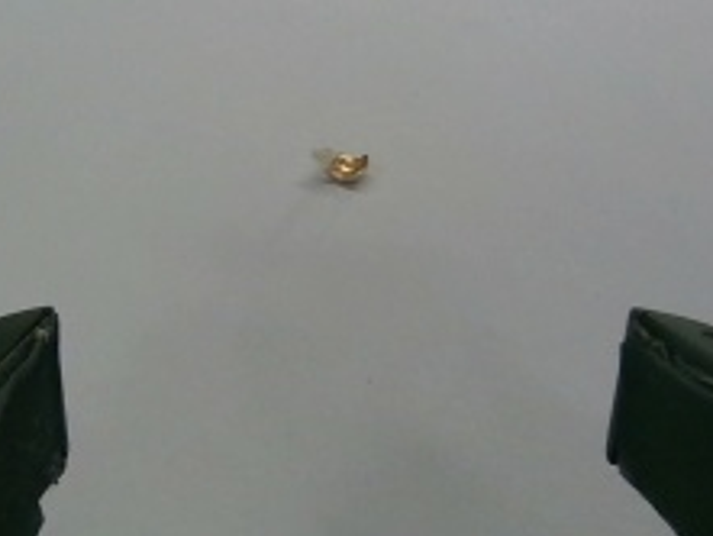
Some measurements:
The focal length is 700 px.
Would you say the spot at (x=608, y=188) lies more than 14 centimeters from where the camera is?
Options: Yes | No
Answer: Yes
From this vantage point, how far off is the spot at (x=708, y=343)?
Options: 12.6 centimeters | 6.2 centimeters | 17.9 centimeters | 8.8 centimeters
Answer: 8.8 centimeters
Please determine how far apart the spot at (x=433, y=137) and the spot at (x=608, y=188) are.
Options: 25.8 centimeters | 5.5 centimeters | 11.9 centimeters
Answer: 5.5 centimeters
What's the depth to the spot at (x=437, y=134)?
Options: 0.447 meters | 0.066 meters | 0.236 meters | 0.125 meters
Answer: 0.236 meters
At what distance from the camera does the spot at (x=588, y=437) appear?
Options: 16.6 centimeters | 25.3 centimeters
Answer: 16.6 centimeters
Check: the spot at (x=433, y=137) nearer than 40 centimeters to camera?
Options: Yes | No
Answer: Yes
